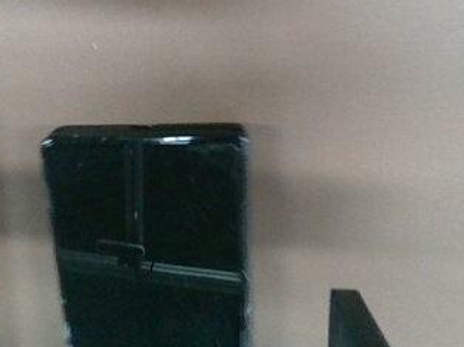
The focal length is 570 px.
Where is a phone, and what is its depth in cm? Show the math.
Pixel: (147, 198)
Opposite edges: (60, 286), (246, 284)
Size in the image = √((246 − 60)² + (286 − 284)²) = 186 px
Real size ≈ 6.7 cm
Depth = focal length × real size / size in the image = 570 × 6.7 / 186 = 20.5 cm
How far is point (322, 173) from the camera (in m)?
0.197
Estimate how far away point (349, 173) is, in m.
0.197
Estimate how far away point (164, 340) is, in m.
0.208
